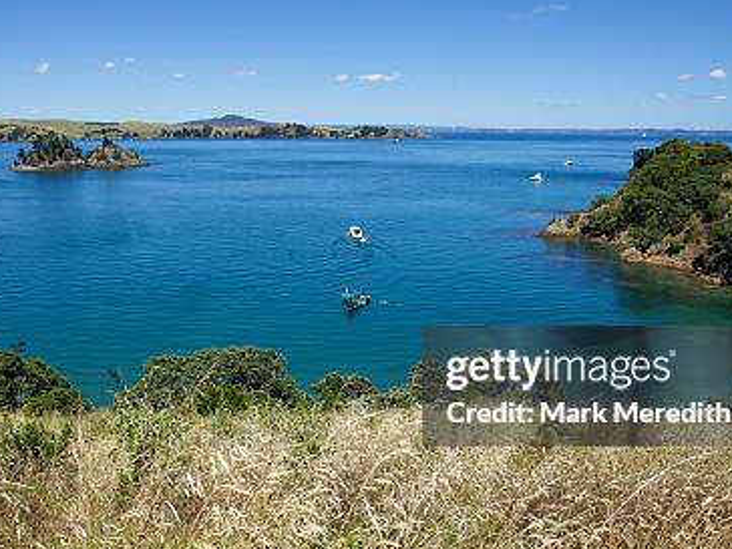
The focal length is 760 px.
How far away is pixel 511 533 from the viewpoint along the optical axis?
15.0 feet

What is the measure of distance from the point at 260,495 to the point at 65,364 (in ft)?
103

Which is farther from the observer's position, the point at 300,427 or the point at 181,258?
the point at 181,258

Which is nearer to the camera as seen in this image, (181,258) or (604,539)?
(604,539)

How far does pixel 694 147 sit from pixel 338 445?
80162 millimetres

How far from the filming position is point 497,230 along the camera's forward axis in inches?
2957

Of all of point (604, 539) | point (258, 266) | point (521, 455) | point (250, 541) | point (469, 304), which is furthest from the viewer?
point (258, 266)

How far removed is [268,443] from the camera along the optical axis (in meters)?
5.67

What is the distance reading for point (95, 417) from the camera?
9.58 meters

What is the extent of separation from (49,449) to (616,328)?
19.4ft

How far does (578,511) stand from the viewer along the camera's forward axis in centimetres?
499

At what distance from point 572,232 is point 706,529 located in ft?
228

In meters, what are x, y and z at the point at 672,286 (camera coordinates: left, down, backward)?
(-20.65, 0.80, -53.16)

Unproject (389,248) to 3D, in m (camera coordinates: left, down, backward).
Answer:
(-1.88, -2.22, -64.65)

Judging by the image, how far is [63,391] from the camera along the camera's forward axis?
2051 cm

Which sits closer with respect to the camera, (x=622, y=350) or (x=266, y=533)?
(x=266, y=533)

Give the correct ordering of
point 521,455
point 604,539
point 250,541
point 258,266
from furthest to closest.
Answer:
1. point 258,266
2. point 521,455
3. point 604,539
4. point 250,541

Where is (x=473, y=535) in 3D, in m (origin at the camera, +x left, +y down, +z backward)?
(-0.62, 1.53, -4.54)

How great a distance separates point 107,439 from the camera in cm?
629

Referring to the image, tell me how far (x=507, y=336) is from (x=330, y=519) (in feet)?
12.4

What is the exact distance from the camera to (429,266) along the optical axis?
57644 millimetres

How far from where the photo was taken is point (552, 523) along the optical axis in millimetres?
4659

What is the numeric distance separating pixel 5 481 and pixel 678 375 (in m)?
5.67
